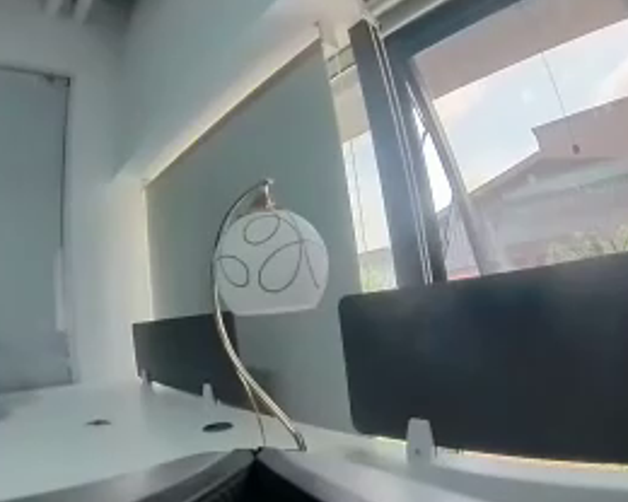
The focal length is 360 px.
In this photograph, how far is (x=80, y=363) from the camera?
4.598 ft

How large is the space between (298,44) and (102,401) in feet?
4.10

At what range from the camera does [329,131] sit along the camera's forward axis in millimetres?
906

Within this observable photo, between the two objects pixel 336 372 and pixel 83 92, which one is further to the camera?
pixel 83 92

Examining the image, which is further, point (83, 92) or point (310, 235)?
point (83, 92)

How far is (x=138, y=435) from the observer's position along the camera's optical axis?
66.2 centimetres

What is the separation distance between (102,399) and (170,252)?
69.3cm

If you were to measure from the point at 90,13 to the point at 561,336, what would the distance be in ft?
8.32

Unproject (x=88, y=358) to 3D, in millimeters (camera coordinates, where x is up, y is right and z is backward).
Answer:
(-483, -1020, -1428)

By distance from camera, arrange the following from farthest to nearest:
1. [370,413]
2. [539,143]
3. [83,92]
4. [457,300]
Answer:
[83,92] > [539,143] > [370,413] > [457,300]

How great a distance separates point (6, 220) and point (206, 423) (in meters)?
1.38

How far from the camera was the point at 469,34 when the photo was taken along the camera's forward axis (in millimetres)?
822

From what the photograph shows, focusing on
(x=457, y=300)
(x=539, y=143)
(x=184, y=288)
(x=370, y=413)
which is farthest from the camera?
(x=184, y=288)

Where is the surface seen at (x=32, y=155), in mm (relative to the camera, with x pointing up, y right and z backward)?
(481, -1329, -1436)

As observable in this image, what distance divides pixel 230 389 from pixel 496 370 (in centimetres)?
65.0

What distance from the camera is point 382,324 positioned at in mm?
544

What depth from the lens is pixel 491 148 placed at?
796 millimetres

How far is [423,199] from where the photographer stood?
85.4 cm

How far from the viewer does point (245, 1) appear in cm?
92.2

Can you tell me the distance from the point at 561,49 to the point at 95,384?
6.163 feet

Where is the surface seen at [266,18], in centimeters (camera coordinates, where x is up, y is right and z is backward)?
(61.9, -11.3, -88.0)

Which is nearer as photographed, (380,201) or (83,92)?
(380,201)

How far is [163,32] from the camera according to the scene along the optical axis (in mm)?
1367
